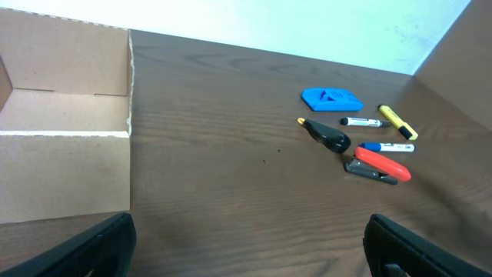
**If the camera image were accidentally flipped horizontally once, which side of the gripper would the red stapler be on, left or right?**
left

**If a grasp were aimed at the exact centre of this view, on which side of the red stapler would the gripper close, left or right?**
left

